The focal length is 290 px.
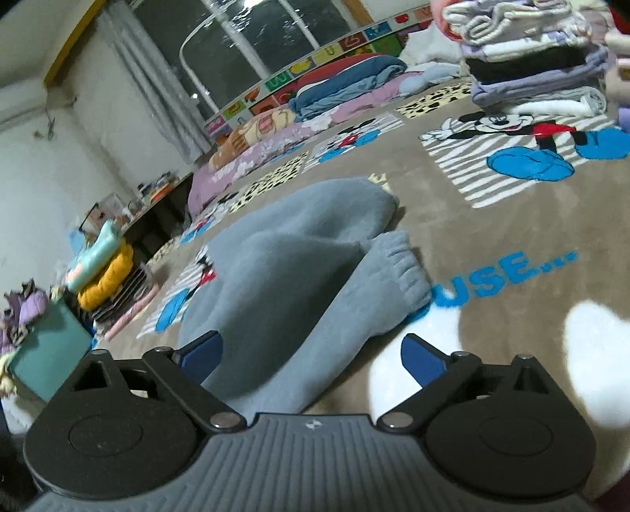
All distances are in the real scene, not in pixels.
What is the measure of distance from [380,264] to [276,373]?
115 millimetres

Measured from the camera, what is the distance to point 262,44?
1402 millimetres

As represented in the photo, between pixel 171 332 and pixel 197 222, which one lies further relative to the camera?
pixel 197 222

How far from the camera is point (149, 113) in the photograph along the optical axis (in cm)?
155.1

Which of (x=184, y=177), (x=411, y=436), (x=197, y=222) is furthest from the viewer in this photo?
(x=184, y=177)

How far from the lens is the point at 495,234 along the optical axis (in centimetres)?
21.0

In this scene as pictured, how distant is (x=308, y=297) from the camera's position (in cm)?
21.6

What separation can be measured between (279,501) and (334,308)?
17.9 cm

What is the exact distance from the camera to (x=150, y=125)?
5.664 ft

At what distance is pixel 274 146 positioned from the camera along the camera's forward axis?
1302 millimetres

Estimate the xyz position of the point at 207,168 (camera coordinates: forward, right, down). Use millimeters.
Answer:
(1601, -623, -578)

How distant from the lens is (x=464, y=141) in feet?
1.23

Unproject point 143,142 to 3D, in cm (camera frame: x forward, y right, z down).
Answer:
(181.2, -127.8, -93.1)

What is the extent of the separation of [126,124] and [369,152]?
2.08 metres

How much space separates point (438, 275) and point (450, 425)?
183mm

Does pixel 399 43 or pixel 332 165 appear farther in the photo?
pixel 399 43

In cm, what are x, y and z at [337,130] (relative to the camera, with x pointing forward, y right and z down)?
(100.9, 9.5, -50.2)

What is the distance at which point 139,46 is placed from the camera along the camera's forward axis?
4.216 feet

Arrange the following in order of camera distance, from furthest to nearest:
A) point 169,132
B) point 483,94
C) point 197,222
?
point 169,132
point 197,222
point 483,94

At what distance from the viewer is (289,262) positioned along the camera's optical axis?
0.20 meters

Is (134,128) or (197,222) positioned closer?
(197,222)

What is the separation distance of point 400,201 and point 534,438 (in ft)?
1.09

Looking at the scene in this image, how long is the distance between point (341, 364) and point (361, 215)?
16.2cm
